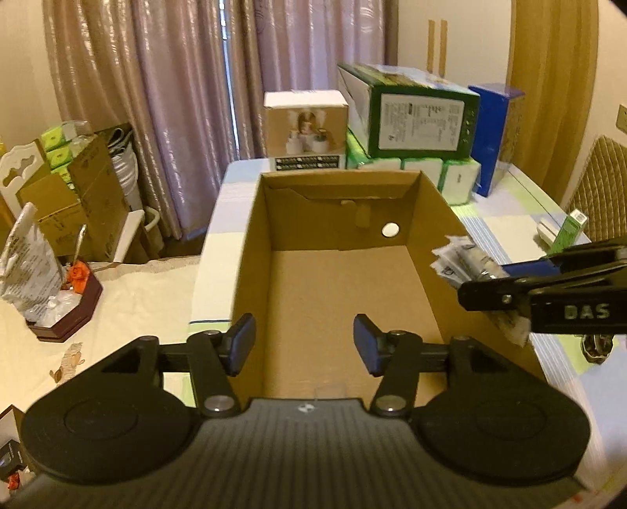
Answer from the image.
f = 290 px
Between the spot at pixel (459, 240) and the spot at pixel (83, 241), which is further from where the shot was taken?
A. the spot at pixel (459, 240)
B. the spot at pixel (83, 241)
B
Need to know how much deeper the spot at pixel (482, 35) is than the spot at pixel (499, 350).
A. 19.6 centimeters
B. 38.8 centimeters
B
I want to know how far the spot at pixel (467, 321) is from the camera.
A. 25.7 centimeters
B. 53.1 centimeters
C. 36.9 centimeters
A
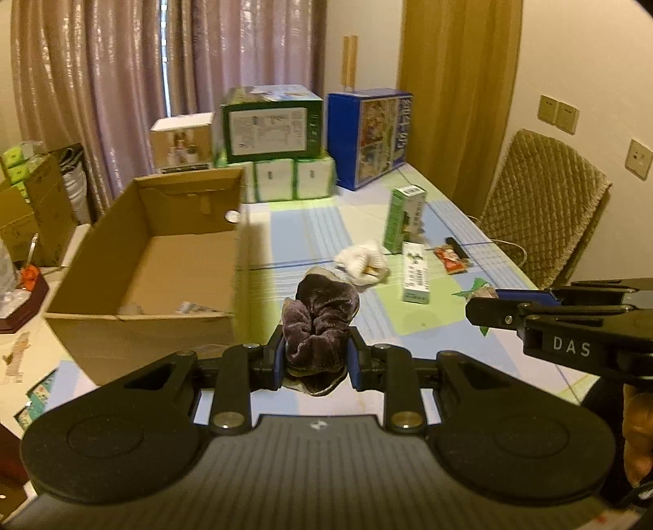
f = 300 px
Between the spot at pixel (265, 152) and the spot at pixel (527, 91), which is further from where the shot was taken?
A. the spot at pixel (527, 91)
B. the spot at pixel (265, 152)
A
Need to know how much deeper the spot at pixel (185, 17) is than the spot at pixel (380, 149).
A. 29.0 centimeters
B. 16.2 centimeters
A
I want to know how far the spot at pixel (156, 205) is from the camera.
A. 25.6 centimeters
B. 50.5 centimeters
B
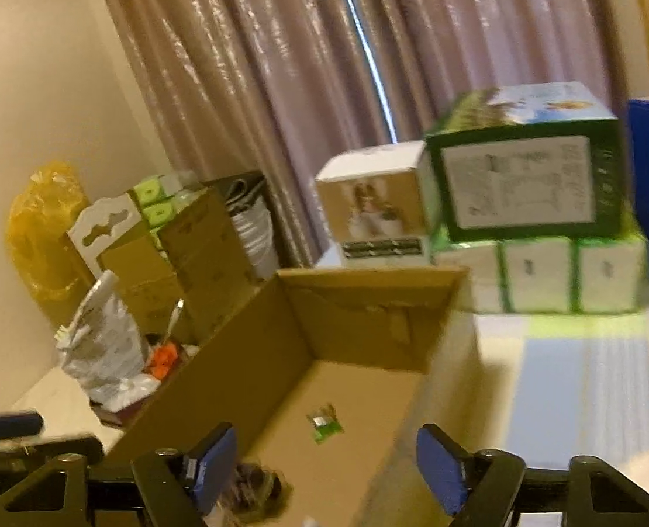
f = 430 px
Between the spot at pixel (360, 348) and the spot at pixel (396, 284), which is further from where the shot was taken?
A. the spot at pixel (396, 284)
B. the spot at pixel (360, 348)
B
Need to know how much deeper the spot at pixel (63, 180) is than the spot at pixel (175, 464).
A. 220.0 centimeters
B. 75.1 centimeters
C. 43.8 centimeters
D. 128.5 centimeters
D
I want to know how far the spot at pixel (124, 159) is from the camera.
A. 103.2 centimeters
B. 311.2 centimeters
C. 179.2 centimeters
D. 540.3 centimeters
C
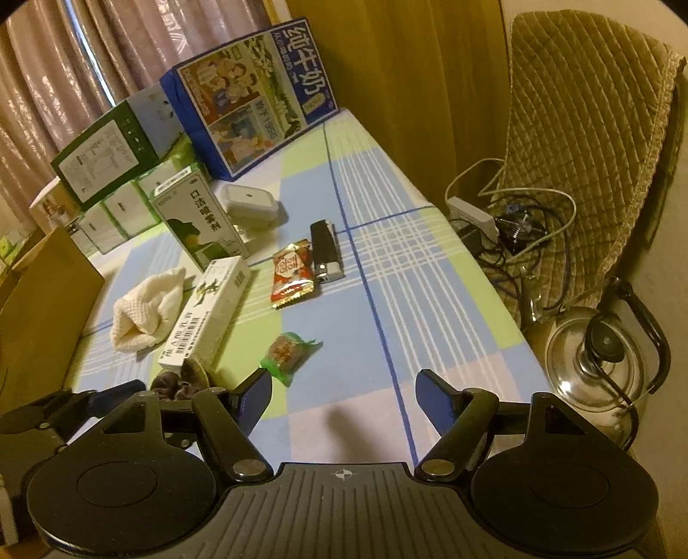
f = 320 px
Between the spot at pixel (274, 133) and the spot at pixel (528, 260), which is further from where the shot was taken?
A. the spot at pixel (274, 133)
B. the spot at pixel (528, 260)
B
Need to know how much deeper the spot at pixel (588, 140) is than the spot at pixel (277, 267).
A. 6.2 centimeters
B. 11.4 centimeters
B
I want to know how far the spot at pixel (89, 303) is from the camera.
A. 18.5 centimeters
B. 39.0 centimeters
B
